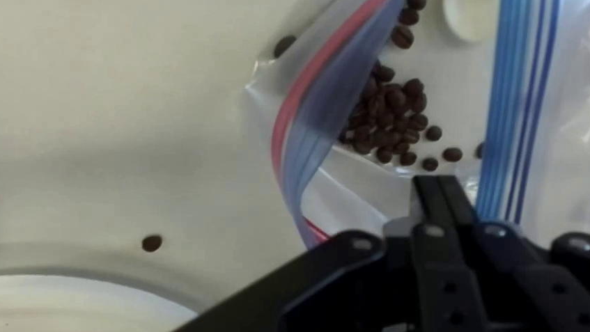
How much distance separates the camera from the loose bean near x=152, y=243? 9.1 in.
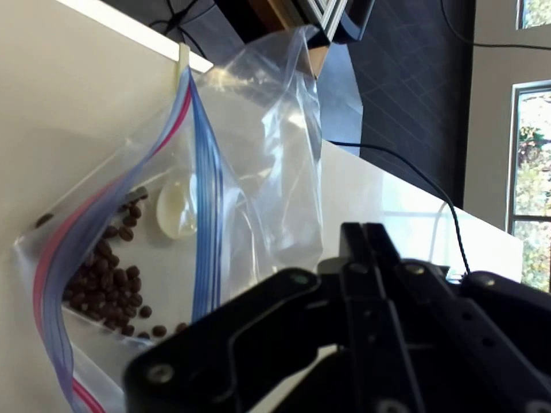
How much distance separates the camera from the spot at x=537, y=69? 156.6 in.
